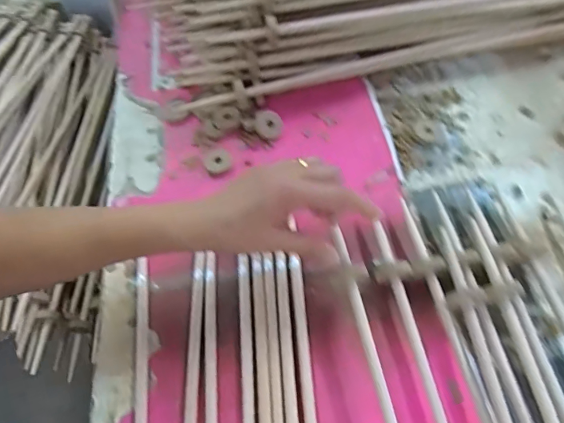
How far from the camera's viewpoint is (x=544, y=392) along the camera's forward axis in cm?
38.0

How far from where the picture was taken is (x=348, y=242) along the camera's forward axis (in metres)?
0.436

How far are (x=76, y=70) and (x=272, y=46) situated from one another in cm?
50.7

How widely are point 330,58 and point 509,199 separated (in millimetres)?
278

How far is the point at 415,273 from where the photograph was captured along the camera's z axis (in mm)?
412

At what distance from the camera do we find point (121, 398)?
15.33 inches

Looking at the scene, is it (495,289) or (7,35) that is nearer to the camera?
(495,289)

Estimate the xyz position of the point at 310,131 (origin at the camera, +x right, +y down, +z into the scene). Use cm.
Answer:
(3.5, -10.1, 53.7)

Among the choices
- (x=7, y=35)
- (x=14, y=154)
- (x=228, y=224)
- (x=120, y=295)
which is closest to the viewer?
(x=228, y=224)

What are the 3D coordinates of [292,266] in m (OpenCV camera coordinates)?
(0.011, 0.057, 0.439)

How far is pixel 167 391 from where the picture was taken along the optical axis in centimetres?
39.1

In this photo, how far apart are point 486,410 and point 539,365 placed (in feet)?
0.217

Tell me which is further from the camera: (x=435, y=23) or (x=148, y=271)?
(x=435, y=23)

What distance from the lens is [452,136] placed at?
1.756 ft

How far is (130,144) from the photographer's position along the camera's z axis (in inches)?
21.59

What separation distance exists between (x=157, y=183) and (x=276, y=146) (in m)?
0.155

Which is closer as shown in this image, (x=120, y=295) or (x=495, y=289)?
(x=495, y=289)

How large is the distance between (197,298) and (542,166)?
42.6 centimetres

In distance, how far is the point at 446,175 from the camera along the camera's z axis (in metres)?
0.508

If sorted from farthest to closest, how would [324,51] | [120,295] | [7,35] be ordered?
[7,35]
[324,51]
[120,295]

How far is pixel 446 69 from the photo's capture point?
0.581 meters

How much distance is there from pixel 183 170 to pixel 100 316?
193 millimetres

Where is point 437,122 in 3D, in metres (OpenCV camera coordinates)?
(0.199, -0.114, 0.548)
